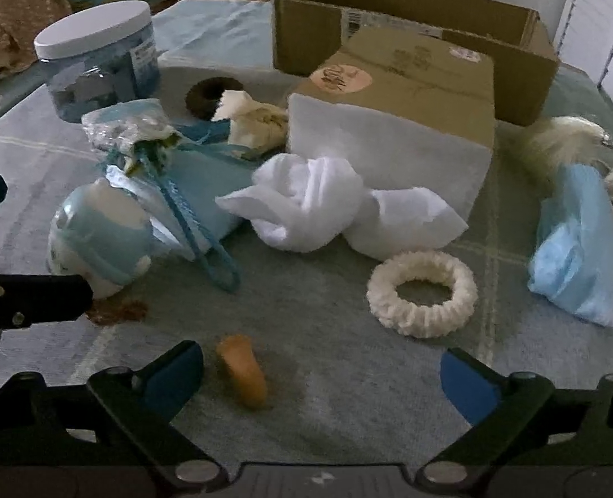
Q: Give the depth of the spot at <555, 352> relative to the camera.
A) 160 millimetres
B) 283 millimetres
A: A
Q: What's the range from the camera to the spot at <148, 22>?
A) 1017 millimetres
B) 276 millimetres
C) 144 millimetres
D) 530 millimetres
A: B
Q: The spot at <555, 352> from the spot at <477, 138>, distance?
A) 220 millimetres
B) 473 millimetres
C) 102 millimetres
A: C
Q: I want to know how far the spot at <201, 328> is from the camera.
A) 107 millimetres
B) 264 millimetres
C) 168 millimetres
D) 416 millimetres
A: C
